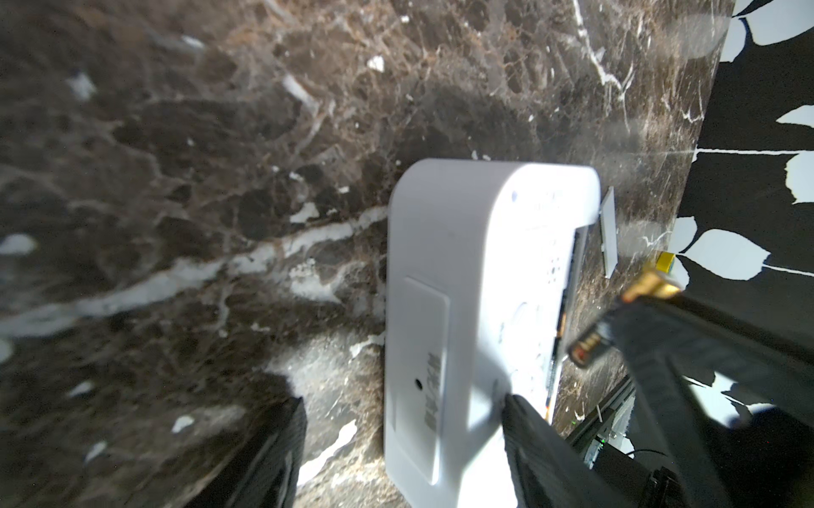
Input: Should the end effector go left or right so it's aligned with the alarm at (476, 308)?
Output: right
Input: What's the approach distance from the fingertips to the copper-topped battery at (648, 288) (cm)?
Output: 1.7 cm
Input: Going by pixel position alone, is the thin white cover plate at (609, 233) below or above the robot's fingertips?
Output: above
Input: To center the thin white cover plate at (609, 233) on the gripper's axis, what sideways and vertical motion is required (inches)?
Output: 7.8 in right / 0.9 in down
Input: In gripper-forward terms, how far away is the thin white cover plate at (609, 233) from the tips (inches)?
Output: 7.2 in
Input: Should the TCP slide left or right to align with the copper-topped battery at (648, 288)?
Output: right
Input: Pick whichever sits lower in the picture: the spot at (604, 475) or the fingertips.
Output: the spot at (604, 475)
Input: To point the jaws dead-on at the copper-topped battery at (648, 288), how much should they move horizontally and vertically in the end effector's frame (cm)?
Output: 8.3 cm right / 3.3 cm up
